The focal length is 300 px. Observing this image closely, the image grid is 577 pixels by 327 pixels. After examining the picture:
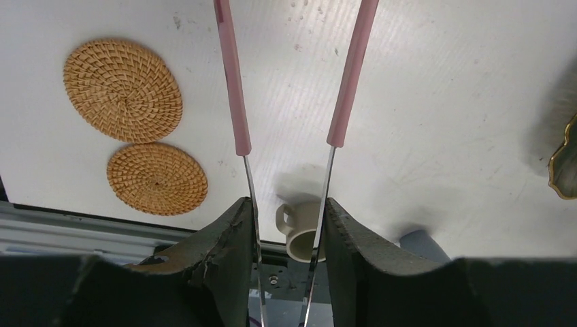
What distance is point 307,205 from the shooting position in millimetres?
368

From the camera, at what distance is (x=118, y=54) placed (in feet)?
0.786

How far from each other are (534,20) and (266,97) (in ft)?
0.808

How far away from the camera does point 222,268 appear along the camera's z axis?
0.078 m

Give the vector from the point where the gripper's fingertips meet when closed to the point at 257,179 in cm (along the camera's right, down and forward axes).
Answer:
(-3.9, -0.3, 19.6)

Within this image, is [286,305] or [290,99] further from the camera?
[286,305]

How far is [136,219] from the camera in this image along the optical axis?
14.57 inches

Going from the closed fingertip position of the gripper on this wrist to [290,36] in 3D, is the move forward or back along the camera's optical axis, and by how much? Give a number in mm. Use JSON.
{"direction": "forward", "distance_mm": 98}

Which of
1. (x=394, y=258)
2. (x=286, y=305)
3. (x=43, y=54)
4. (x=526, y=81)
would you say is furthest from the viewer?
(x=286, y=305)

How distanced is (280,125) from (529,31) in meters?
0.241

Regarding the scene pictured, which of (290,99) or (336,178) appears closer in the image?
(290,99)

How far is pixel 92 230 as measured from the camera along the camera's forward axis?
0.381 m

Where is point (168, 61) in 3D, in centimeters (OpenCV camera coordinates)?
(-10.7, -9.0, 25.2)

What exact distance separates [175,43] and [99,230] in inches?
10.99

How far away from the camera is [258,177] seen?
0.343 metres

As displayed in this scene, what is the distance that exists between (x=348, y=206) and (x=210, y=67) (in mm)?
239

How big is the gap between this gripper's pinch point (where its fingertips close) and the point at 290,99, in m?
0.158

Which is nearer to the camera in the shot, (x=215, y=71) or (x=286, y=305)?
(x=215, y=71)

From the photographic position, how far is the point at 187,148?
1.015 ft

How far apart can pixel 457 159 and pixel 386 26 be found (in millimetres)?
192

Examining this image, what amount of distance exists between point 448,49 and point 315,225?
8.62 inches

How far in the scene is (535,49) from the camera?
0.272 m

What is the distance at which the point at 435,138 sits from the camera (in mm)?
330

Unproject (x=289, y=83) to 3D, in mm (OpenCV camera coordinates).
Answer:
(-3, -77, 274)

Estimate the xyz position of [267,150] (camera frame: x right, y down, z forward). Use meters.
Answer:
(-0.027, -0.017, 0.321)

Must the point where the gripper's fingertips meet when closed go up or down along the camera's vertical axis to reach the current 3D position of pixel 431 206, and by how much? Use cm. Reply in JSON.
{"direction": "down", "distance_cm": 3.7}

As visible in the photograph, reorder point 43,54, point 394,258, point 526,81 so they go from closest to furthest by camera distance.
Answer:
point 394,258, point 43,54, point 526,81
